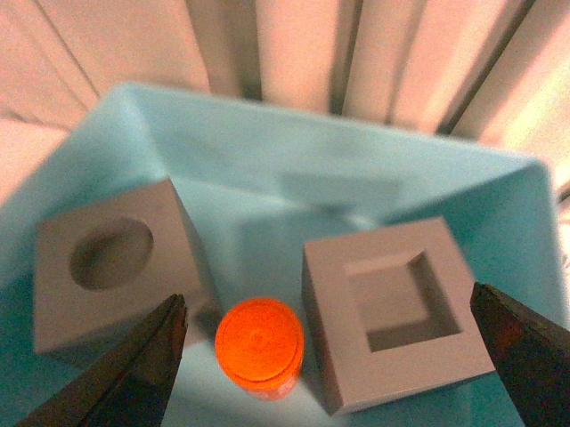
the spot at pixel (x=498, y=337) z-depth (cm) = 8.9
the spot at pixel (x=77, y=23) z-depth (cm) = 26.5
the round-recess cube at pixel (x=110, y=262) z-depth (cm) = 22.0
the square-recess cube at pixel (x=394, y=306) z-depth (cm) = 19.6
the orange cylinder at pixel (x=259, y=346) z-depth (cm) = 17.8
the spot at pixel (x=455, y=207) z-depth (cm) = 26.8
